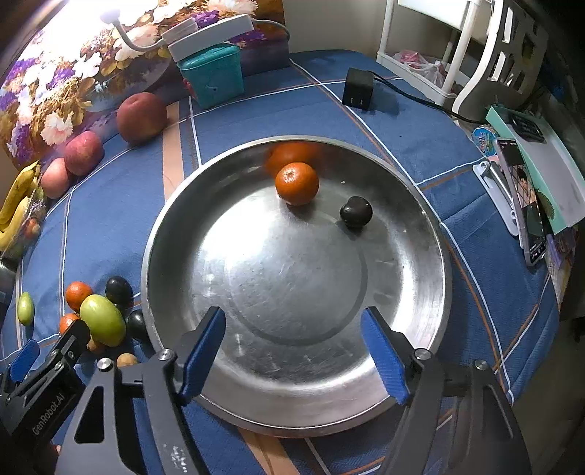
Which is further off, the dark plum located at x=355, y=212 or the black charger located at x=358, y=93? The black charger, I'd say.
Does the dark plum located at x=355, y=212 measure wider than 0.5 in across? Yes
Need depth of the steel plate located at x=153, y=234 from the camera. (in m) About 0.156 m from the camera.
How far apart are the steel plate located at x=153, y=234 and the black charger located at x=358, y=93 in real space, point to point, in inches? Just about 11.3 in.
